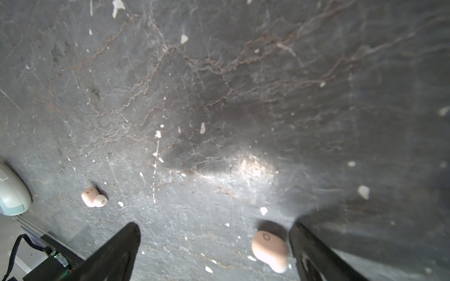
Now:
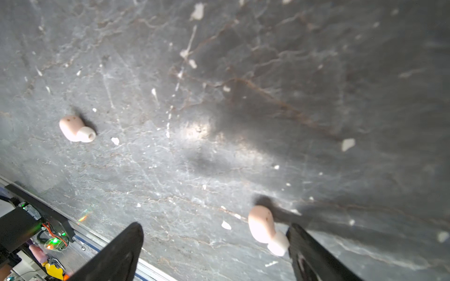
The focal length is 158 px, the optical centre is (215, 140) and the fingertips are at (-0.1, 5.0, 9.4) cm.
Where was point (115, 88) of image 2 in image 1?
[117, 171]
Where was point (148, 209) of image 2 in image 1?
[150, 256]
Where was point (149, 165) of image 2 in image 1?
[146, 221]
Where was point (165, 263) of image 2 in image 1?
out of view
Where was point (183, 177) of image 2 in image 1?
[170, 231]
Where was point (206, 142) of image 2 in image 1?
[179, 206]
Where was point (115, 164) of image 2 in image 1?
[122, 220]
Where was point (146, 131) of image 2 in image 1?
[140, 198]
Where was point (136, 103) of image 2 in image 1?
[131, 180]
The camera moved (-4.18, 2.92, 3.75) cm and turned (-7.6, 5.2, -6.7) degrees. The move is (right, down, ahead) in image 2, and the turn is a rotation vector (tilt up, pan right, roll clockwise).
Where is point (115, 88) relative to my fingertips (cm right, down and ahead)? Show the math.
Same point in image 1: (117, 171)
Lens distortion: small, but non-square pixels can throw off triangulation
Depth by eye ≈ 10.8 cm
Right of the camera ≈ -6.8 cm
Down from the camera ≈ -3.4 cm
From the fingertips = (right, down, depth) − fingertips = (-6.8, -3.4, 10.8) − (-0.1, 5.0, 9.4) = (-6.7, -8.4, 1.4) cm
Would the fingertips close on that exact spot? no
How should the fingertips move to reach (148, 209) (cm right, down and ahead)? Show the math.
Same point in image 1: (150, 256)
Lens distortion: small
Without the rotation = (150, 256) rotated by (7.6, -5.2, 6.7) degrees = (127, 222)
Shift in x = 127 − 148 = -21 px
Pixels from centre = 127 − 215 = -88 px
Depth = (focal length × move right − pixels from centre × move ahead) / shift = (158 × (-4.18) − (-88) × 3.75) / (-21) = (-660.44 − (-330)) / (-21) = -330.44 / (-21) = 15.7 cm
Right of the camera ≈ -6.7 cm
Down from the camera ≈ 6.4 cm
From the fingertips = (right, down, depth) − fingertips = (-6.7, 6.4, 15.7) − (-0.1, 5.0, 9.4) = (-6.6, 1.4, 6.3) cm
Would the fingertips close on that exact spot? no
